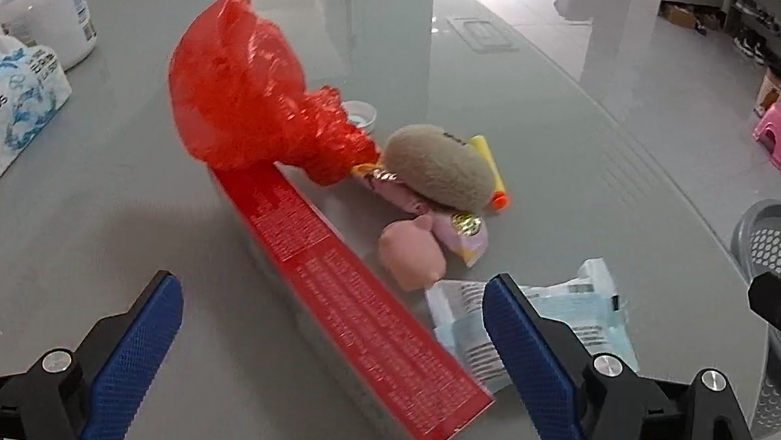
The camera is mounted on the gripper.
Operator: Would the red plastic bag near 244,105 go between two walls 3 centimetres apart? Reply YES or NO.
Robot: NO.
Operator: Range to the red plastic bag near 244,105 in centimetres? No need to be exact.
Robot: 19
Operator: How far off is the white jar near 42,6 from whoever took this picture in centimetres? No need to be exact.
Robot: 44
